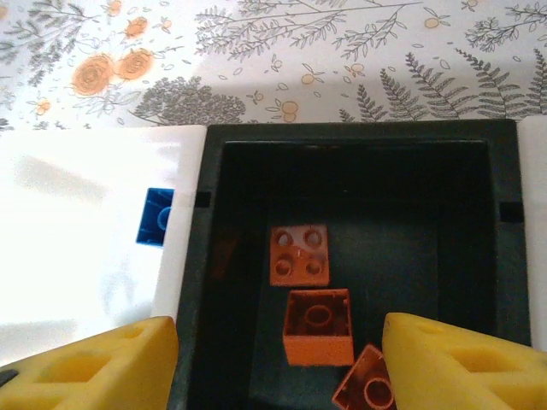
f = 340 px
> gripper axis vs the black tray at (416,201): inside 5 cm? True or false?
False
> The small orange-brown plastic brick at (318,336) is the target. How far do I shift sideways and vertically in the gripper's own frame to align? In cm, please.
Right 1.8 cm, down 4.7 cm
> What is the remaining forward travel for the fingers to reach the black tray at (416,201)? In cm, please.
10.1 cm
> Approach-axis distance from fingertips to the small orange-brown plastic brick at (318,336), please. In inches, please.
1.7 in
